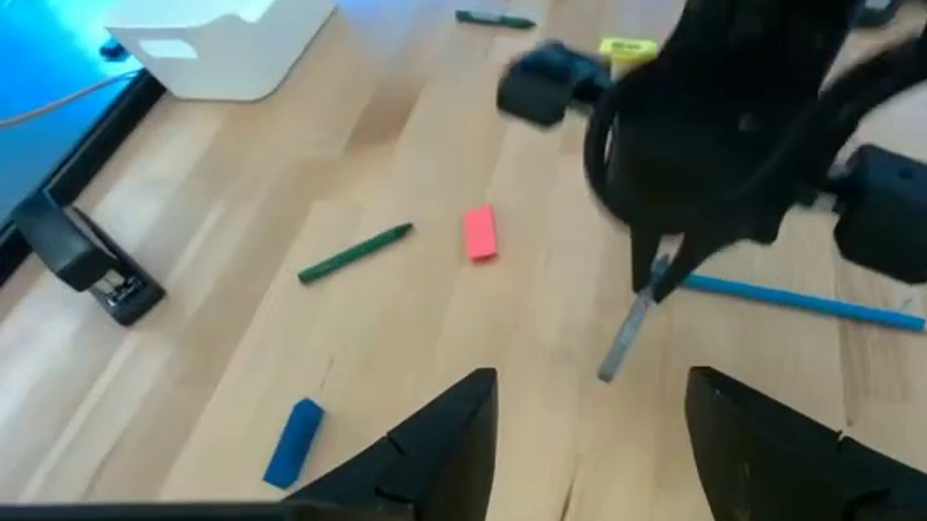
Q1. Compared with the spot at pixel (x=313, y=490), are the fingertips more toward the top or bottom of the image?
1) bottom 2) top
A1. 2

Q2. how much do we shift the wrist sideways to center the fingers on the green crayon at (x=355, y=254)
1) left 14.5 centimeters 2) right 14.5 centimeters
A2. 1

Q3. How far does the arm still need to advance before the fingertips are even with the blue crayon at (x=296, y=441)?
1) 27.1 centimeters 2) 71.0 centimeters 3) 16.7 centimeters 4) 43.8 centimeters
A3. 3

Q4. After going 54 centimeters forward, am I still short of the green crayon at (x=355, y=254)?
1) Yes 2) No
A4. 2

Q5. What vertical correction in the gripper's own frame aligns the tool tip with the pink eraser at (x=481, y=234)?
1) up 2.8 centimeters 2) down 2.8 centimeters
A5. 2

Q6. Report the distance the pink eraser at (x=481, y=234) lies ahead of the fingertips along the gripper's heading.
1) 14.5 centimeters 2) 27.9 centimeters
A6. 2

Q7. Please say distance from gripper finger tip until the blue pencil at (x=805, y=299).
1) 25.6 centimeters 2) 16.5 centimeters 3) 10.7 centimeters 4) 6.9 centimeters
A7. 1

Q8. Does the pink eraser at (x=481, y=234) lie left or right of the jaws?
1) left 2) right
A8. 1

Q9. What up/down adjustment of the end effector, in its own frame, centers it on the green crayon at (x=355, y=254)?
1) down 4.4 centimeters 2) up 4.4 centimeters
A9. 1

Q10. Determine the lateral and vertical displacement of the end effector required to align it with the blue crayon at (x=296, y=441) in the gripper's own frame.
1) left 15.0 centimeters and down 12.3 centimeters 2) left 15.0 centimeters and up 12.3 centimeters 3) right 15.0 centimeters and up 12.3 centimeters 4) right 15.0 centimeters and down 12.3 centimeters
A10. 1

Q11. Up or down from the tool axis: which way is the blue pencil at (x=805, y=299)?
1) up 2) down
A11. 2

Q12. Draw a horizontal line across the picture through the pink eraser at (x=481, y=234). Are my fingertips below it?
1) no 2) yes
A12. 2

